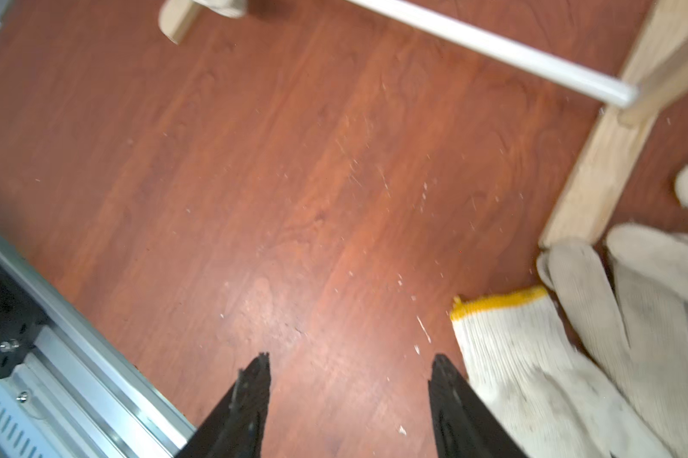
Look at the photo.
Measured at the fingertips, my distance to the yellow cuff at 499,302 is 156 mm.
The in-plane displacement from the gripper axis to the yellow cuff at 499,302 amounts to 106 mm to the right and 62 mm down.
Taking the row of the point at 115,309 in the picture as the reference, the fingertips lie below it.
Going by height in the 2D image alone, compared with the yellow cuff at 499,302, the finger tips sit lower.
